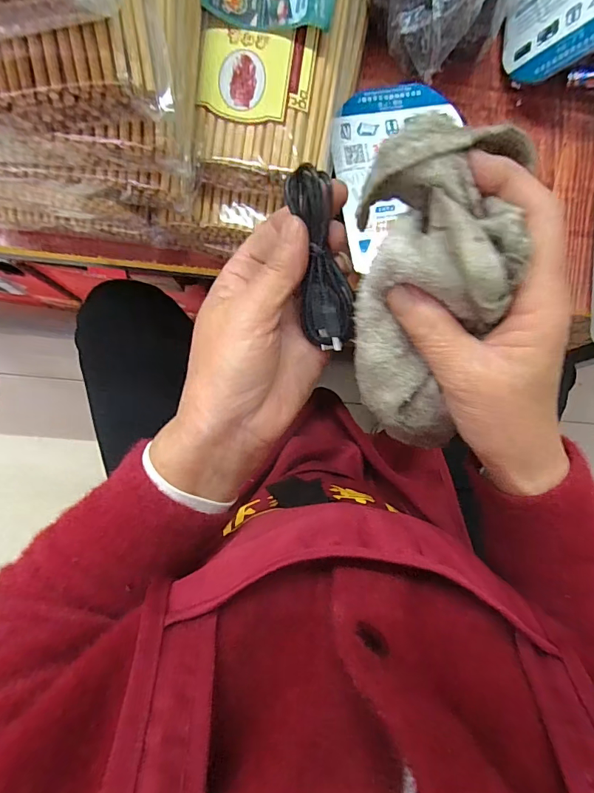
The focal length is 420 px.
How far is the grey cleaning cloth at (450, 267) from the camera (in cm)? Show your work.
Opposite edges: (446, 115), (431, 447)
Physical span ≈ 16.4 cm
Span in the image = √((446 - 431)² + (447 - 115)²) = 332 px
Depth = focal length × physical span / span in the image = 420 × 16.4 / 332 = 20.7 cm
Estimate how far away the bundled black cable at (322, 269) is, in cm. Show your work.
Opposite edges: (307, 163), (333, 352)
Physical span ≈ 9.7 cm
Span in the image = √((333 - 307)² + (352 - 163)²) = 191 px
Depth = focal length × physical span / span in the image = 420 × 9.7 / 191 = 21.3 cm
